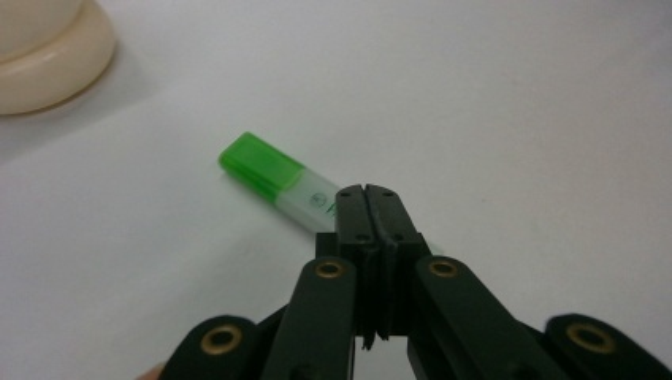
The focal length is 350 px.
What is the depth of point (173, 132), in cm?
19.7
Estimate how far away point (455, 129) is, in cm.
20.1
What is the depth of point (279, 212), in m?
0.171
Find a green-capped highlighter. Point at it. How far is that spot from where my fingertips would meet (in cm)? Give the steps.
Where the fingertips would meet: pixel (365, 213), depth: about 11.4 cm
Green-capped highlighter: pixel (271, 173), depth: about 16.7 cm
Forward = object depth - fingertip depth = 16.7 - 11.4 = 5.3 cm
Right of the fingertips: about -4.1 cm
Down from the fingertips: about -1.6 cm
Distance = sqrt(forward^2 + right^2 + down^2) = sqrt(5.3^2 + (-4.1)^2 + (-1.6)^2) = 6.9 cm
